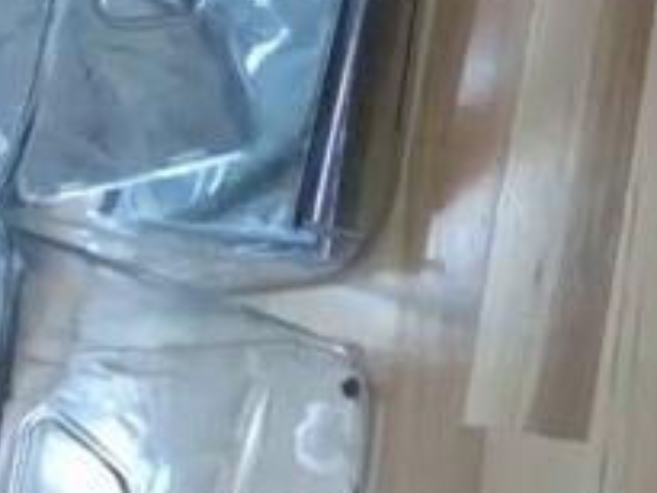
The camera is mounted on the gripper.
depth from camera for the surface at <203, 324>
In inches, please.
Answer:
about 15.5 in
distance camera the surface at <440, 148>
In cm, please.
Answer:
about 30.8 cm
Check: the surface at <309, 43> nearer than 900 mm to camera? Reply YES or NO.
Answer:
YES
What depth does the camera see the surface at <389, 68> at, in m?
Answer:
about 0.340 m
